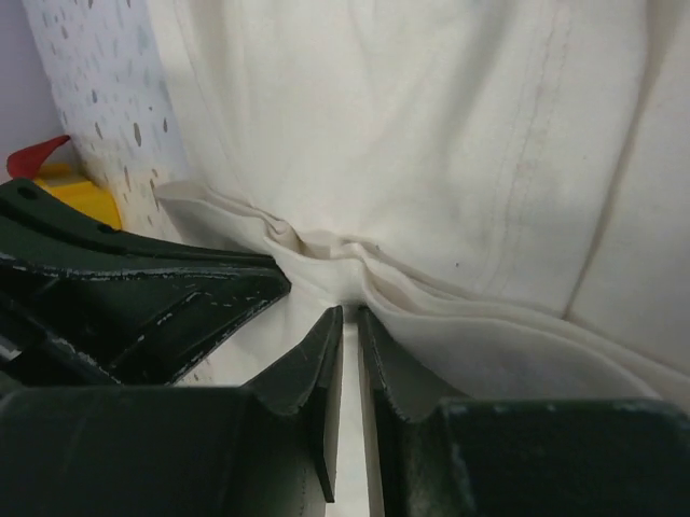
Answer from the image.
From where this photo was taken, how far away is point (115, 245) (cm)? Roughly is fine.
17 centimetres
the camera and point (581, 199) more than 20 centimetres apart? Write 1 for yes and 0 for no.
0
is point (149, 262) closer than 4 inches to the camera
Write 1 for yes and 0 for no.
0
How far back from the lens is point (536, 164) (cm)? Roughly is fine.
9 centimetres
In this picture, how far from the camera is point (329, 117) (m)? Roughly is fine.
0.13 metres
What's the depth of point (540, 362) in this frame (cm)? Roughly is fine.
10 centimetres
